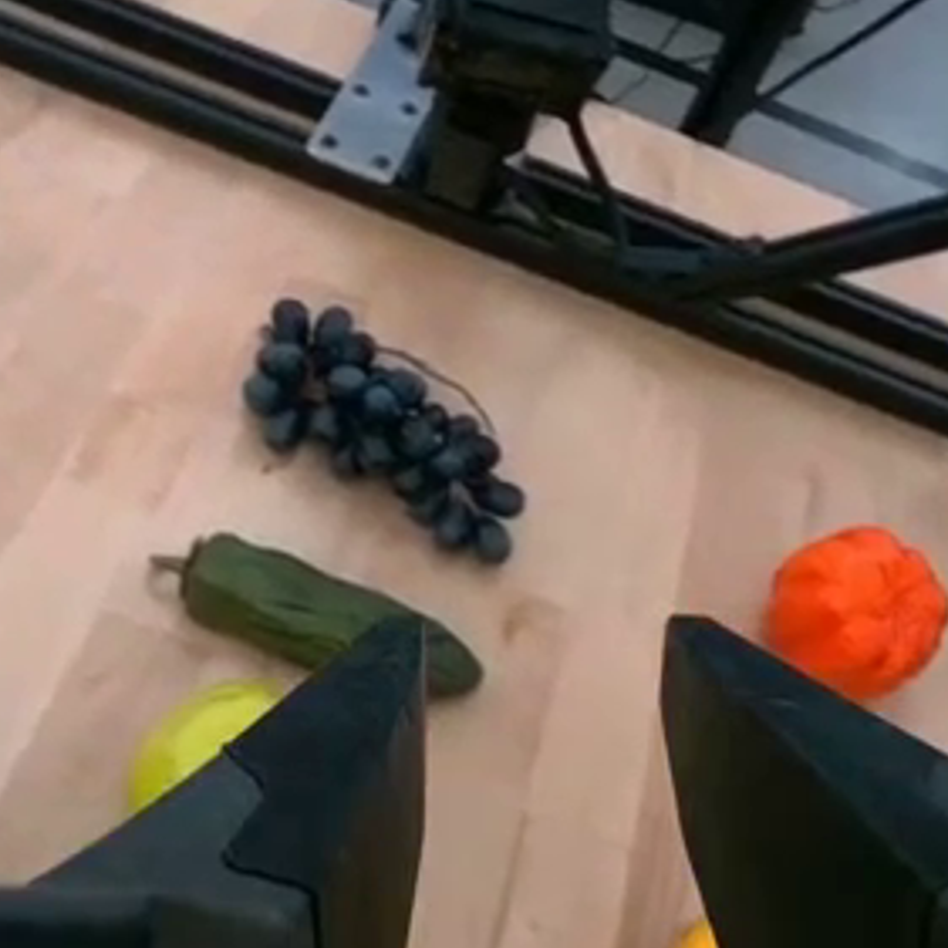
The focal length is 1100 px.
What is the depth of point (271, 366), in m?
0.501
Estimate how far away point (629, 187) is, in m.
0.683
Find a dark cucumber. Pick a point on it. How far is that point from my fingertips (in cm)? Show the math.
Where the fingertips would meet: pixel (541, 678), depth ≈ 11.0 cm
Dark cucumber: pixel (264, 598), depth ≈ 43.3 cm
Ahead = object depth - fingertip depth = 43.3 - 11.0 = 32.3 cm
Right of the fingertips ≈ -7.9 cm
Down from the fingertips ≈ 2.5 cm
Total distance = √(ahead² + right² + down²) = √(32.3² + (-7.9)² + 2.5²) = 33.3 cm
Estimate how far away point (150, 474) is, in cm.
48.6
